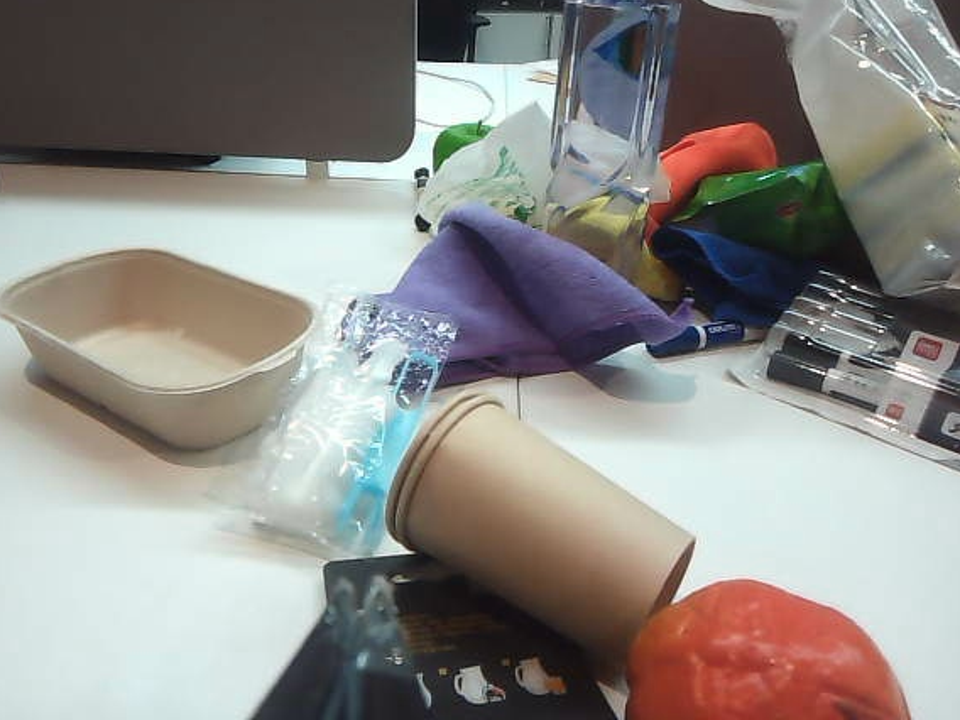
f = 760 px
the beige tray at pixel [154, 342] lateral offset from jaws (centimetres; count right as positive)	-17.3
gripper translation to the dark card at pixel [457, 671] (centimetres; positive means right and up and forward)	1.5, -16.3, 11.3
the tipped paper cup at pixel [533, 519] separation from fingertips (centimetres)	18.5
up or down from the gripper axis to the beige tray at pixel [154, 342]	down
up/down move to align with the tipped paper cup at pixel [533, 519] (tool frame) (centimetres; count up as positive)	-11.5
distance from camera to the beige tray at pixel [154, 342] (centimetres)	48.5
